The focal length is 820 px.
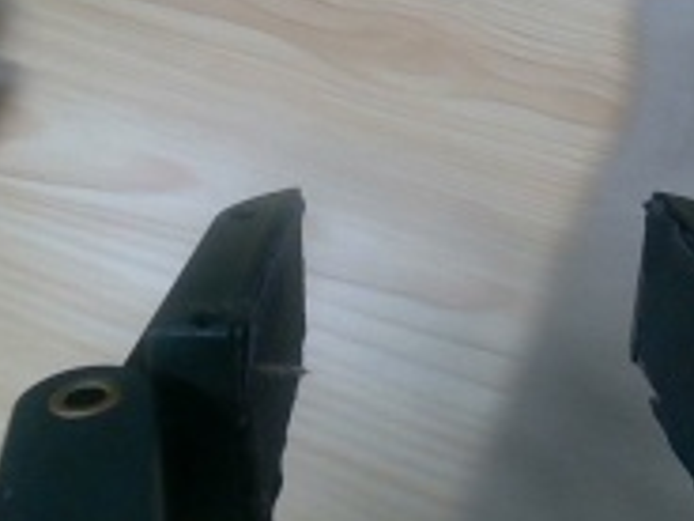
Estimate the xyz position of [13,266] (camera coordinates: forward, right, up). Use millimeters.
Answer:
(202, -80, -1)

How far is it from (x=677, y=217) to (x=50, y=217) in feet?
0.53

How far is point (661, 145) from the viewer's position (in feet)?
0.60

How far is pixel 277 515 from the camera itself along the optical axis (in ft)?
0.54

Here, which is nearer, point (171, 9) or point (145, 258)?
point (145, 258)

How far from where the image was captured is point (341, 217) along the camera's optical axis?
0.20 metres

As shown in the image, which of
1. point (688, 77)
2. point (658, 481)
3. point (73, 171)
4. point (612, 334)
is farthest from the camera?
point (73, 171)

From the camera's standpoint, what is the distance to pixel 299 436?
17.3 centimetres

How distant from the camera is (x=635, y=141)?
18.7 centimetres

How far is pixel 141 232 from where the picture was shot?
20.2cm

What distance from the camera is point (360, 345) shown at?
0.18 meters

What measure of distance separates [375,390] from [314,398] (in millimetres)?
13

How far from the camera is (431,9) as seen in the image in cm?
22.6

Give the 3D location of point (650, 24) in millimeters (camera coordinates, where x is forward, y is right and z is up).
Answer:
(204, 78, 61)

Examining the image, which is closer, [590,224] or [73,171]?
[590,224]

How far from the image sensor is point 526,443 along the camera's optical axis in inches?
6.39

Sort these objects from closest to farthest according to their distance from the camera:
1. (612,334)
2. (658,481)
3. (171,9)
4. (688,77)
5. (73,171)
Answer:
(658,481) → (612,334) → (688,77) → (73,171) → (171,9)

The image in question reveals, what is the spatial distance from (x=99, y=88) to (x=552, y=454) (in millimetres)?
153

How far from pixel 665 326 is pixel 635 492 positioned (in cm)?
6.9

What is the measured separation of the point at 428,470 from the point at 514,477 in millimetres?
18

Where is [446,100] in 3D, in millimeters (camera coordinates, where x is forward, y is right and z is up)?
(211, 26, 42)

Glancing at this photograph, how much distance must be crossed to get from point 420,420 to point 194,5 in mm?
140

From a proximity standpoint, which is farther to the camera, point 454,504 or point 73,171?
point 73,171
